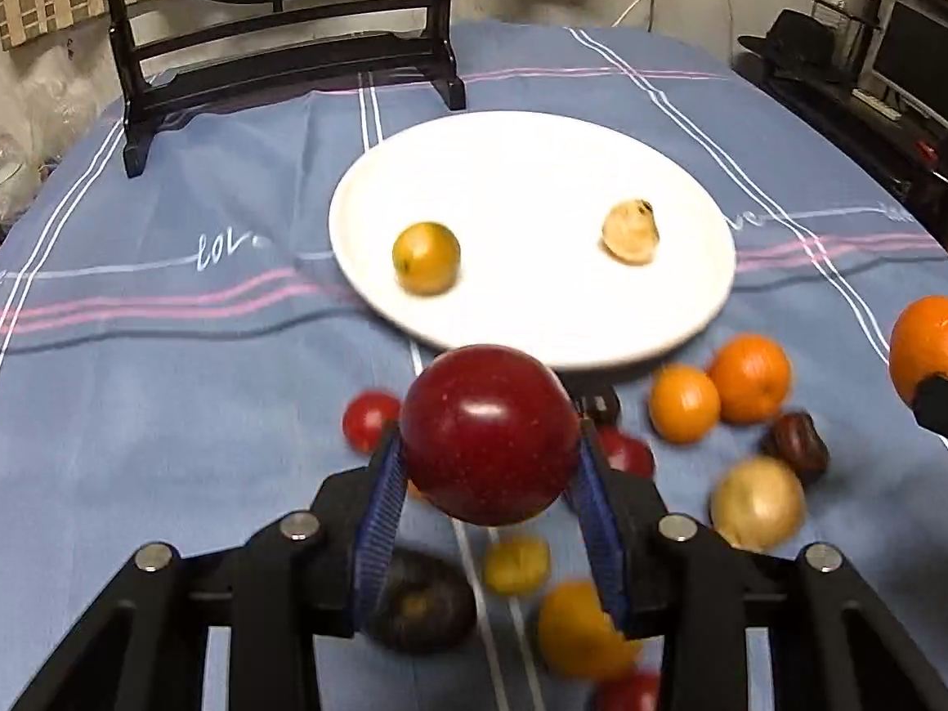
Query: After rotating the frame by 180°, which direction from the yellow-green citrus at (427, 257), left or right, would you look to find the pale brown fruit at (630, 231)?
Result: left
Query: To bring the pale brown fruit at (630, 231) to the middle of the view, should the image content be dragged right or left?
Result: left
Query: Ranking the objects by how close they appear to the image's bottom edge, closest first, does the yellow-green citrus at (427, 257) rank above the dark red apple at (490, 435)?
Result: no
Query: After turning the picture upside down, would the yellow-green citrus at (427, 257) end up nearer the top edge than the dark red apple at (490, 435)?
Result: no
